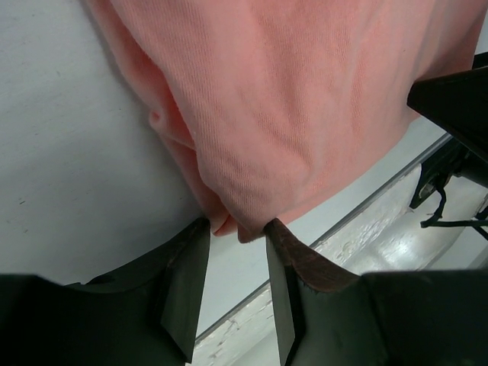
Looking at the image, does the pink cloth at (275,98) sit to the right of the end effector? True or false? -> True.
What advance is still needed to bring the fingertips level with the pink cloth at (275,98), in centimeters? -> 1 cm.
